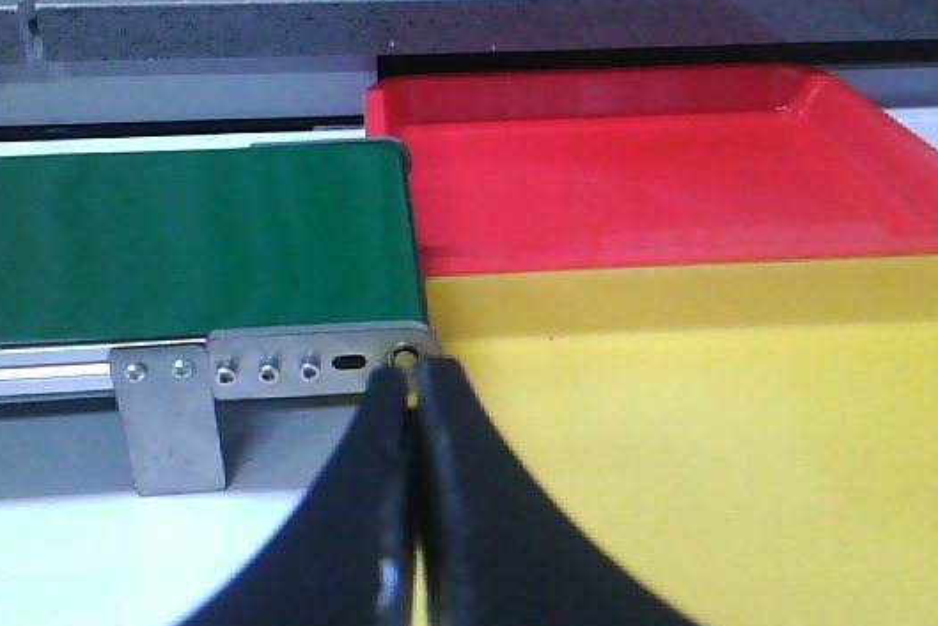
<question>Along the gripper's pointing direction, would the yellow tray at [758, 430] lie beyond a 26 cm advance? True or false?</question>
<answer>False</answer>
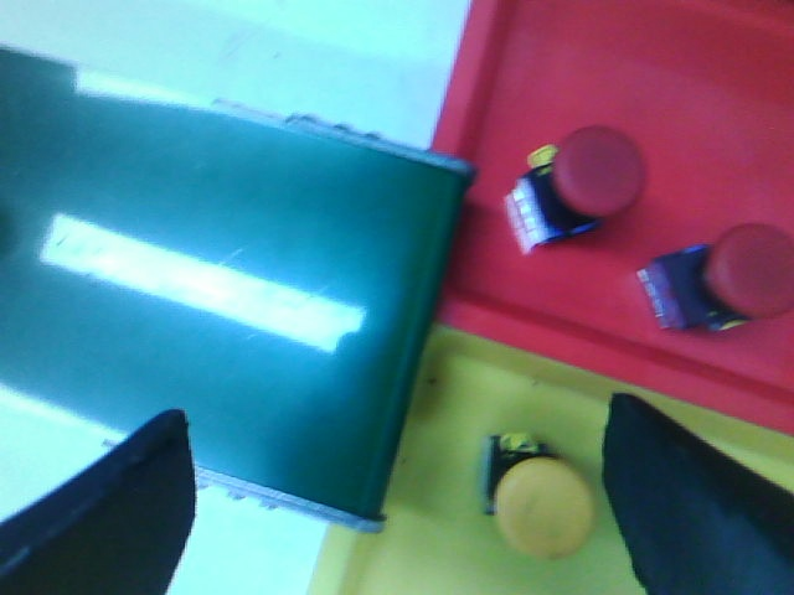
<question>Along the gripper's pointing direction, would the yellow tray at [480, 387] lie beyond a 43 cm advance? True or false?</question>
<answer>False</answer>
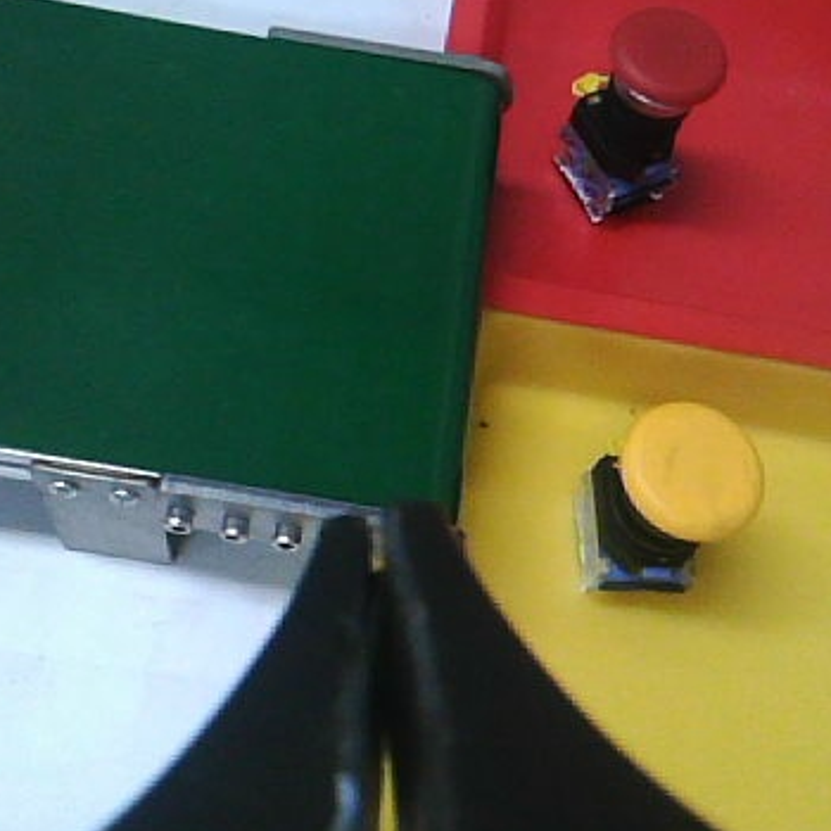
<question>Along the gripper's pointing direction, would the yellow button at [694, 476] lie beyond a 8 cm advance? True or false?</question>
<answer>True</answer>
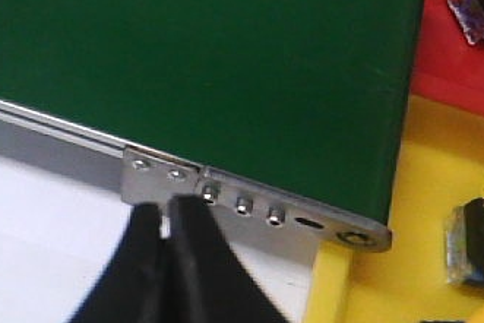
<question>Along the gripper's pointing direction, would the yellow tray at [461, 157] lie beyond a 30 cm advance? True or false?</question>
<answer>False</answer>
